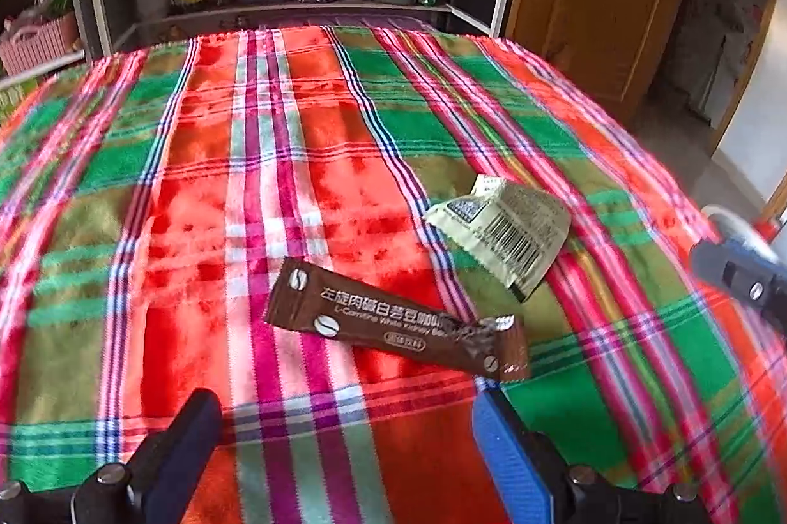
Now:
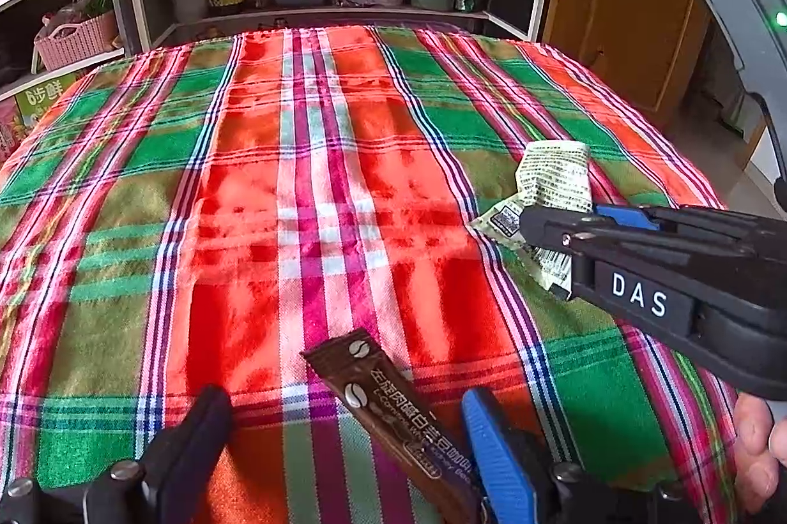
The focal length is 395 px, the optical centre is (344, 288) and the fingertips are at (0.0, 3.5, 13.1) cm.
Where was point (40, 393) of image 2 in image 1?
[8, 420]
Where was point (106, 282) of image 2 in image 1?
[63, 306]
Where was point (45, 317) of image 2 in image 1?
[6, 343]
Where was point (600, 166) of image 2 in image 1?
[558, 166]
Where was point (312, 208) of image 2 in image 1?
[260, 224]
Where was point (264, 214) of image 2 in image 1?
[213, 231]
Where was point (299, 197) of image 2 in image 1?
[248, 212]
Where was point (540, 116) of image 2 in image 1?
[497, 115]
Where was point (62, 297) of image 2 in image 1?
[22, 322]
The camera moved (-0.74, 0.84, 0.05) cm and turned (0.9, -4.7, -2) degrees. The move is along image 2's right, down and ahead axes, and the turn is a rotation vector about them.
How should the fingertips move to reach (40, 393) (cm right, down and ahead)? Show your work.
Same point in image 1: (8, 420)
Lens distortion: too large to triangulate
Depth by eye ≈ 11.2 cm
Right of the camera ≈ -11.5 cm
Down from the camera ≈ 4.0 cm
From the fingertips = (right, down, depth) − fingertips = (-11.5, 4.0, 11.2) − (0.0, 3.5, 13.1) = (-11.5, 0.5, -1.9) cm
Would the fingertips close on that exact spot? no
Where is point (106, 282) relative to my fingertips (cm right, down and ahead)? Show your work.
Same point in image 1: (63, 306)
Lens distortion: too large to triangulate
Depth by eye ≈ 14.3 cm
Right of the camera ≈ -9.9 cm
Down from the camera ≈ -0.3 cm
From the fingertips = (right, down, depth) − fingertips = (-9.9, -0.3, 14.3) − (0.0, 3.5, 13.1) = (-9.9, -3.8, 1.2) cm
Would the fingertips close on that exact spot? no
